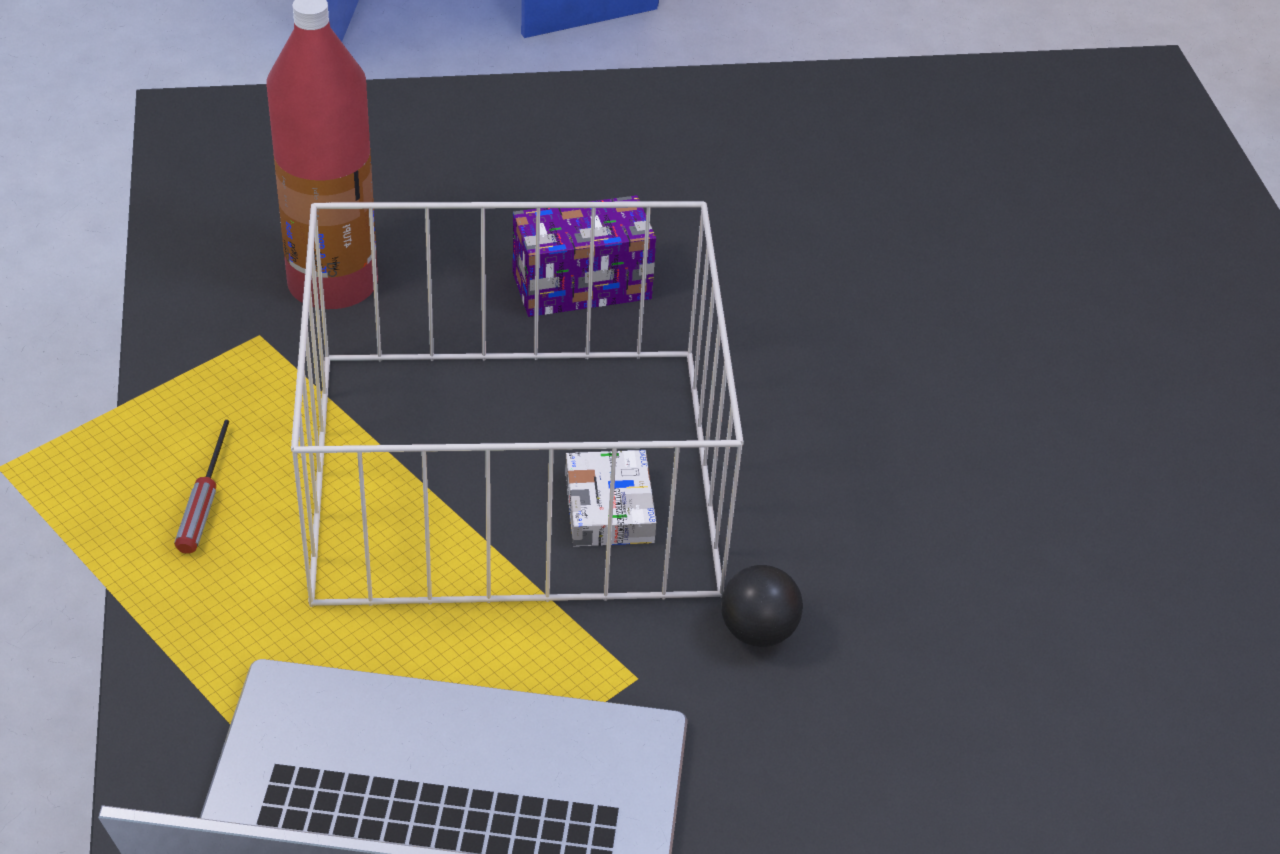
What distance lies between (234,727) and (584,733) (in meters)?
0.27

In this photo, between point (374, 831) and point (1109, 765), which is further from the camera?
point (1109, 765)

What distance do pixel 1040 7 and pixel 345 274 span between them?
2073 millimetres

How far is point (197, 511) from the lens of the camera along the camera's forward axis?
5.266 feet

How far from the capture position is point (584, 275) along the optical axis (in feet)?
5.95

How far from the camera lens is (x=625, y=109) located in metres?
2.08

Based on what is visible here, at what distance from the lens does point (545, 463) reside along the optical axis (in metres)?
1.69

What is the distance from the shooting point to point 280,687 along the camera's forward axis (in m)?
1.49

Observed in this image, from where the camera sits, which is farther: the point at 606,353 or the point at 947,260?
the point at 947,260

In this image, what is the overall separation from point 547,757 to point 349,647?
198 mm

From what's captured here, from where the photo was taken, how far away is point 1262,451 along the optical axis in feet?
5.75

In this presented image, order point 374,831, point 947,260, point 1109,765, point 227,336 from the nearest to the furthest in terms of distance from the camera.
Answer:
1. point 374,831
2. point 1109,765
3. point 227,336
4. point 947,260

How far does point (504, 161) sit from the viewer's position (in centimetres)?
200.6

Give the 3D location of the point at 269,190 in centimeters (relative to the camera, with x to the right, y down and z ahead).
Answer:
(-38.1, -24.3, 195.0)

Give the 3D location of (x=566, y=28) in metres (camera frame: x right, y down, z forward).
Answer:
(-0.130, -0.705, 3.356)

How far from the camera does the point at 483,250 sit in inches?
66.57

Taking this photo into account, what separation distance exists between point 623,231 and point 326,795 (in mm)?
643

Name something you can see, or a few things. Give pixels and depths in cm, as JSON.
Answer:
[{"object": "ball", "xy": [761, 605], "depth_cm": 151.3}]
